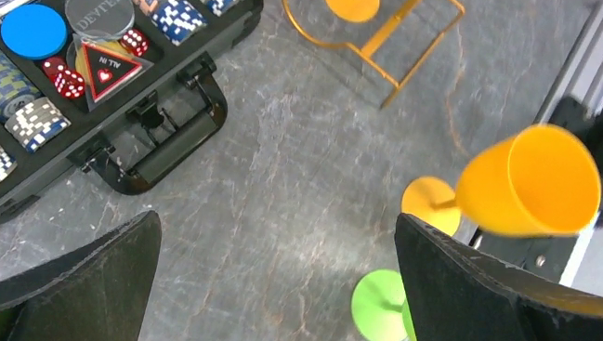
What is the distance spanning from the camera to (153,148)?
0.382m

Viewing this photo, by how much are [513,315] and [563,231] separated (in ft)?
0.886

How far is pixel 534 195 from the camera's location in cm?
35.2

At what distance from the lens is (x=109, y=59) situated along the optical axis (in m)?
0.349

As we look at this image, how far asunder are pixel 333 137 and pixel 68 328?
38.5 cm

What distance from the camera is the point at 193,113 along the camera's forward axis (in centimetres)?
39.7

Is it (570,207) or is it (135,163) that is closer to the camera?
(570,207)

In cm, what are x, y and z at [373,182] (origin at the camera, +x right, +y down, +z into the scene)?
(7.8, 1.3, 45.0)

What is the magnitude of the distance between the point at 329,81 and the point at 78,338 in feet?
1.355

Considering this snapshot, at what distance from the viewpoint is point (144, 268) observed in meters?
0.128

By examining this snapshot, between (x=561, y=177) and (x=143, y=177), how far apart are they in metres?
0.359

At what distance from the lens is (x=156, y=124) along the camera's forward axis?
14.32 inches

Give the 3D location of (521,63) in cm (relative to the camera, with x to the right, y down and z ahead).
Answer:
(29.7, -14.5, 55.4)

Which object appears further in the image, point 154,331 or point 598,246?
point 598,246

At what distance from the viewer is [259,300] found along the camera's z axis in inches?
15.24

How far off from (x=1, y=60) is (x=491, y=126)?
20.64 inches

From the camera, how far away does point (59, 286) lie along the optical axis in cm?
8.0

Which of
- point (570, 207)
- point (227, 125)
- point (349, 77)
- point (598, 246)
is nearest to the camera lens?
point (570, 207)

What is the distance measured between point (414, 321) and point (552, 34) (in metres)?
0.607

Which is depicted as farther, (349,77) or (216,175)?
(349,77)

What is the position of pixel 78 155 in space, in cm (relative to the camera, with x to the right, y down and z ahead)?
(-18.8, -1.3, 32.8)

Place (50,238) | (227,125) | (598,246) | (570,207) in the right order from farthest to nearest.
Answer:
(598,246) → (227,125) → (50,238) → (570,207)

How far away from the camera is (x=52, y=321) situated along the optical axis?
76 millimetres
